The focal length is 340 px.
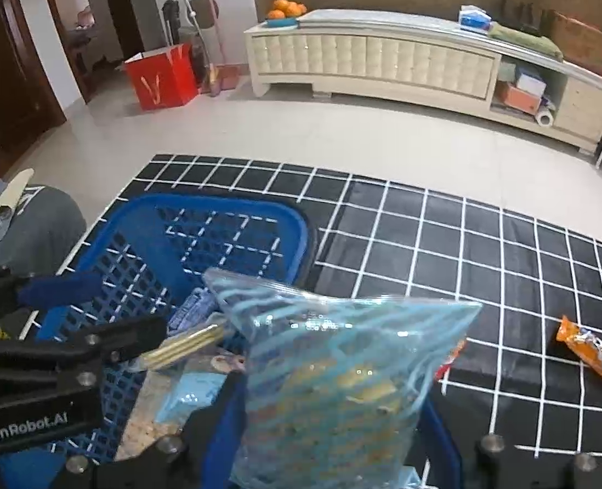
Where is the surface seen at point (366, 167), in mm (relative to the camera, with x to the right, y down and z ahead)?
(225, -275, 1149)

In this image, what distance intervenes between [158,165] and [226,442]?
532 mm

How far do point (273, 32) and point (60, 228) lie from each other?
4.063ft

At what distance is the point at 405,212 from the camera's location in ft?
1.269

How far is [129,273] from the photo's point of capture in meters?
0.270

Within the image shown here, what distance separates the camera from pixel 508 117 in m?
1.227

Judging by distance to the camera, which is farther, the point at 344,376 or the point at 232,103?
the point at 232,103

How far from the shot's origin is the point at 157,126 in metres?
1.625

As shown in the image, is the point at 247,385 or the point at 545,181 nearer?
the point at 247,385

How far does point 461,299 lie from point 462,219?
0.116m

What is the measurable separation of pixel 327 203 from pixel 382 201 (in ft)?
0.225

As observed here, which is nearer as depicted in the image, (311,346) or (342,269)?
(311,346)

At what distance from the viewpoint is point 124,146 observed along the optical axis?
1.556 m

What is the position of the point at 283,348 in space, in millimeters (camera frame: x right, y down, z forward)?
(-5, 31, 97)

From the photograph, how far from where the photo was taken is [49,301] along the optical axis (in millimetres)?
150

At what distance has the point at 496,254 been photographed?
333mm

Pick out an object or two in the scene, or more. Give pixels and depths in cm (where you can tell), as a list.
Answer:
- worktop (548, 270): 31.0 cm
- blue-streaked clear snack bag (340, 391)

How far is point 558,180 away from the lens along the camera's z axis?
1044 millimetres
